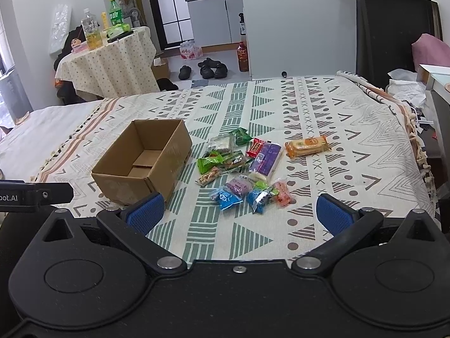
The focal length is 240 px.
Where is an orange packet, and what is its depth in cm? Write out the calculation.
Location: (308, 145)
Endpoints: (286, 151), (327, 141)
Span in the image = √((327 − 286)² + (151 − 141)²) = 42 px
True span ≈ 9.6 cm
Distance = focal length × true span ÷ span in the image = 240 × 9.6 ÷ 42 = 54.9 cm
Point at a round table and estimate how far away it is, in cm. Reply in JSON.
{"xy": [106, 68], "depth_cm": 100.0}
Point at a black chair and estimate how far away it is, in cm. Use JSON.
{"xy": [395, 36], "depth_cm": 67.2}
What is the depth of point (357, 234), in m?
0.068
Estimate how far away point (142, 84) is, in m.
1.193
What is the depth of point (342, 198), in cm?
39.1
